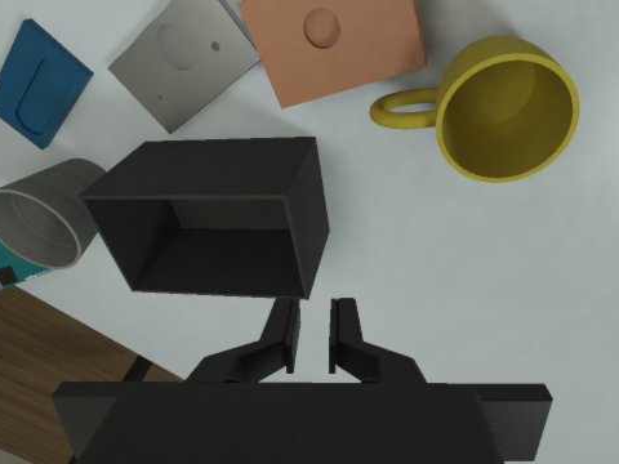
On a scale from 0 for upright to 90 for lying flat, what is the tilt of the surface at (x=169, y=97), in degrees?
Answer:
89
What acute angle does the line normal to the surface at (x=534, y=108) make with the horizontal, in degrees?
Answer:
10
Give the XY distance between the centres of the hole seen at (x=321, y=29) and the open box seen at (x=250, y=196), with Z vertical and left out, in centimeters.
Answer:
17
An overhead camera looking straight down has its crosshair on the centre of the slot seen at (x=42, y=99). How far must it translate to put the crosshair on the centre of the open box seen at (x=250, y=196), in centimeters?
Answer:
17
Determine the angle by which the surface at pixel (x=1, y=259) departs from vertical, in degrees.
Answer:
38
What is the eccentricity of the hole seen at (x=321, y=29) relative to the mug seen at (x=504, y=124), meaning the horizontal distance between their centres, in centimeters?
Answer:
12
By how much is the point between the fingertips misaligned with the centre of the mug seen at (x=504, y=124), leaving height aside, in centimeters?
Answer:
9
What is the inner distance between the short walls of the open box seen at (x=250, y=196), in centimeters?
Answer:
15
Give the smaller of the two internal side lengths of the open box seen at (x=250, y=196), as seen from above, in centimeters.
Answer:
9
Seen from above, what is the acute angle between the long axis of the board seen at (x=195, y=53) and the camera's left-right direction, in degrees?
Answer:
39
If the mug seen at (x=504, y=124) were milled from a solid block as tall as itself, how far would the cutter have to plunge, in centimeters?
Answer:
7
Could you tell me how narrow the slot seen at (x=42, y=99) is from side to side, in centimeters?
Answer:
3
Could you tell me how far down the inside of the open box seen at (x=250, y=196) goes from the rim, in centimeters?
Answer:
9
